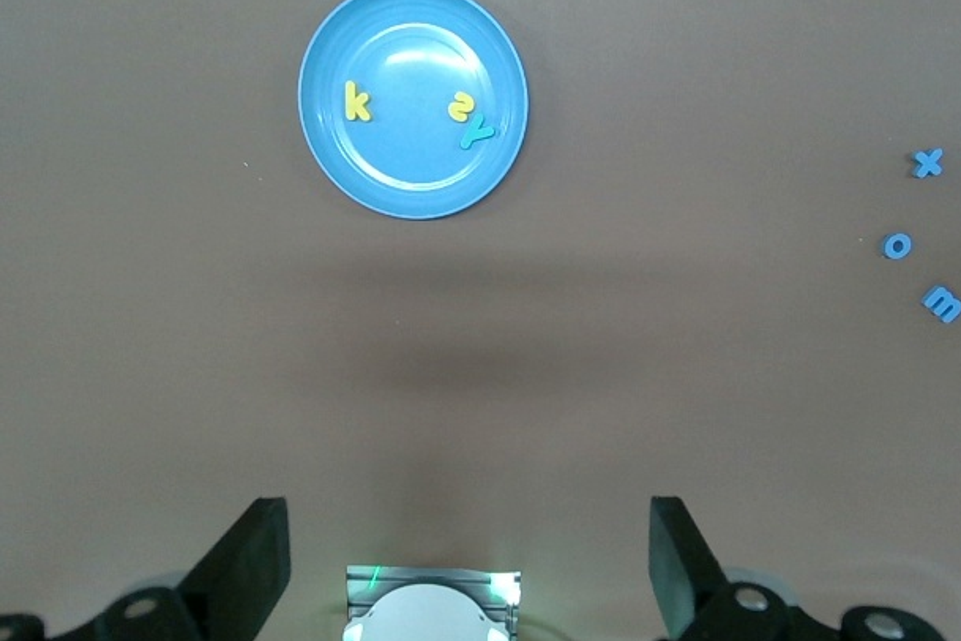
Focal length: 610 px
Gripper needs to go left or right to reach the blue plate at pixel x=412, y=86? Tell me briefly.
Confirmed: left.
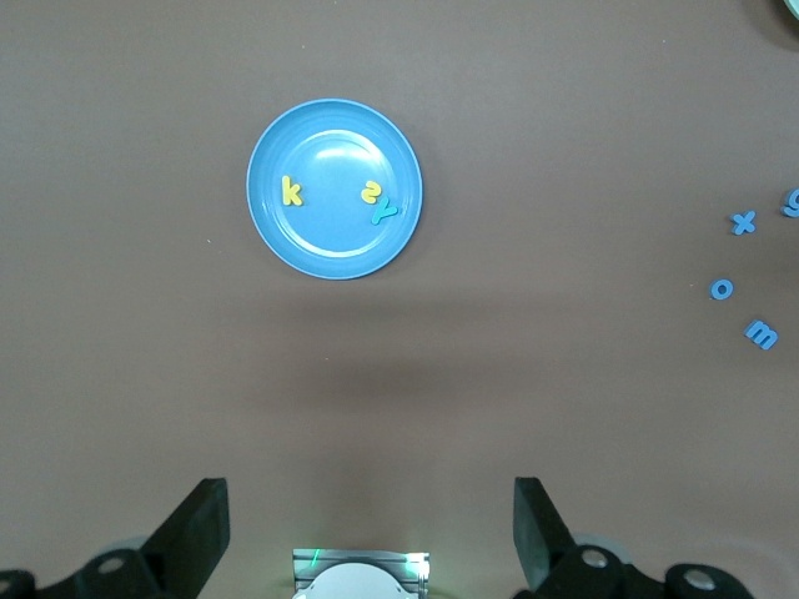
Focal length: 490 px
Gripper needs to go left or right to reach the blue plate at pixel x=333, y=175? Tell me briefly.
Confirmed: left.
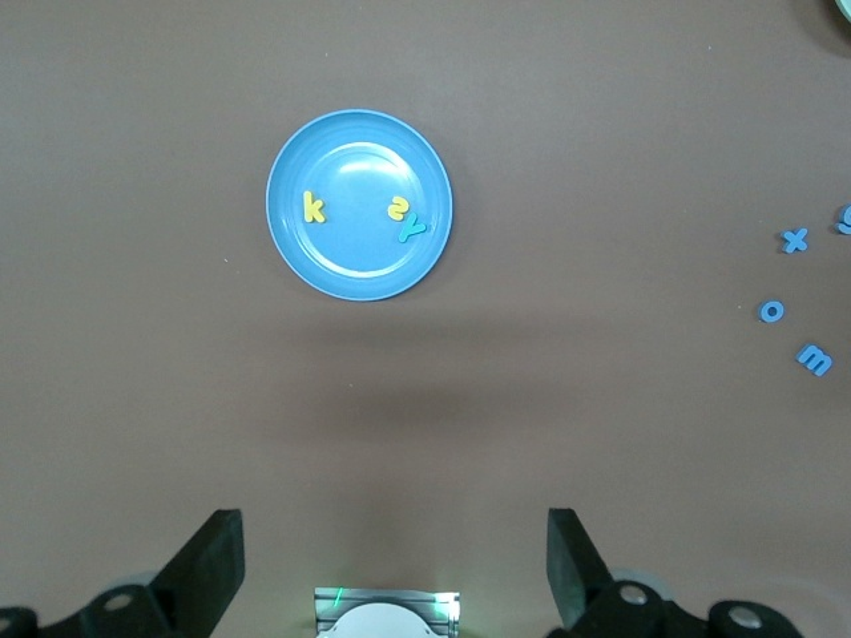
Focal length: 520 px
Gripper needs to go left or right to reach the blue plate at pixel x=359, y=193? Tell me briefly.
Confirmed: left.
